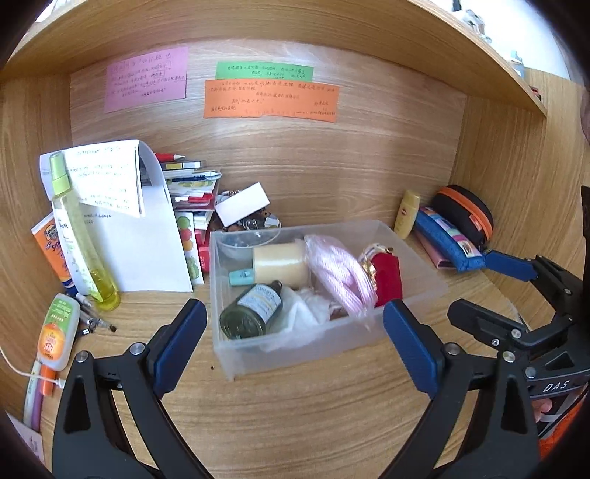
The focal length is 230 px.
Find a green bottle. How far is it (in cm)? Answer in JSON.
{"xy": [249, 316], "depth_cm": 16.6}
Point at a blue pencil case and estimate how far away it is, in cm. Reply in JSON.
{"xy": [437, 230], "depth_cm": 37.0}
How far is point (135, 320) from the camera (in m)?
0.227
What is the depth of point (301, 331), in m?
0.170
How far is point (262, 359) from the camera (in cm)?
18.3
